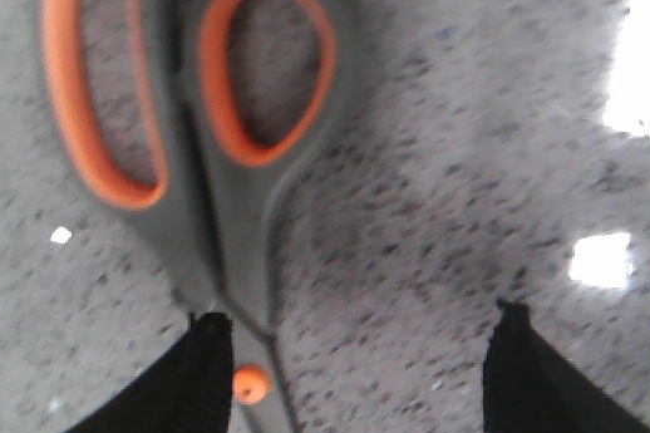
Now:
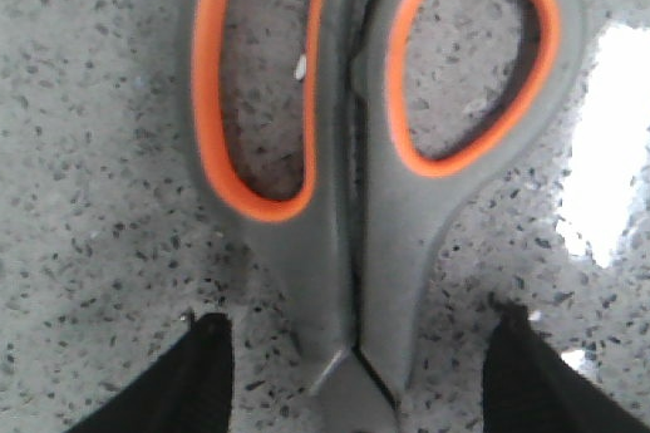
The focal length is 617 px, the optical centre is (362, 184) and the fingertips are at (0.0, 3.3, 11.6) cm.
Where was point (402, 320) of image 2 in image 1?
[257, 277]
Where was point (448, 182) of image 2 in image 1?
[272, 168]
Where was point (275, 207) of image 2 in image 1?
[143, 196]
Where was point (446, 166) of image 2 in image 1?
[269, 154]
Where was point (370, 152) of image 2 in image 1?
[205, 148]
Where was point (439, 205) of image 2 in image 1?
[268, 187]
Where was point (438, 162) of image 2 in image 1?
[265, 150]
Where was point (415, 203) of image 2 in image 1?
[249, 186]
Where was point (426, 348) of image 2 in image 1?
[288, 296]
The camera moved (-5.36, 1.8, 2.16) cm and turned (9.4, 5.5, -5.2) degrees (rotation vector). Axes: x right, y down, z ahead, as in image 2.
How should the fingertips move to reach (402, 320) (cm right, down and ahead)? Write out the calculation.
Match in image 1: (257, 277)
Lens distortion: small
Corrected for the turn = (257, 277) rotated by (-9.4, -5.5, 5.2) degrees = (176, 374)
Disparity in x = 176 − 402 = -226 px
Pixels from centre = 176 − 362 = -186 px
Depth = (focal length × move right − pixels from centre × move ahead) ÷ disparity = (617 × (-5.36) − (-186) × 2.16) ÷ (-226) = (-3307.12 − (-401.76)) ÷ (-226) = -2905.36 ÷ (-226) = 12.9 cm
Right of the camera = (x − centre x) × depth ÷ focal length = (402 − 362) × 12.9 ÷ 617 = 0.8 cm
Down from the camera = (y − centre y) × depth ÷ focal length = (320 − 184) × 12.9 ÷ 617 = 2.8 cm
From the fingertips = (right, down, depth) − fingertips = (0.8, 2.8, 12.9) − (0.0, 3.3, 11.6) = (0.8, -0.5, 1.3) cm
Would closing now pinch that exact spot? maybe
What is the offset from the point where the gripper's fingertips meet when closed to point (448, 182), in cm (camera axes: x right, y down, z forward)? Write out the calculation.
Match in image 1: (272, 168)
Lens distortion: small
Corrected for the turn = (272, 168) rotated by (-9.4, -5.5, 5.2) degrees = (207, 259)
Disparity in x = 207 − 448 = -241 px
Pixels from centre = 207 − 362 = -155 px
Depth = (focal length × move right − pixels from centre × move ahead) ÷ disparity = (617 × (-5.36) − (-155) × 2.16) ÷ (-241) = (-3307.12 − (-334.8)) ÷ (-241) = -2972.32 ÷ (-241) = 12.3 cm
Right of the camera = (x − centre x) × depth ÷ focal length = (448 − 362) × 12.3 ÷ 617 = 1.7 cm
Down from the camera = (y − centre y) × depth ÷ focal length = (182 − 184) × 12.3 ÷ 617 = 0.0 cm
From the fingertips = (right, down, depth) − fingertips = (1.7, 0.0, 12.3) − (0.0, 3.3, 11.6) = (1.7, -3.3, 0.7) cm
Would closing now pinch that exact spot? no
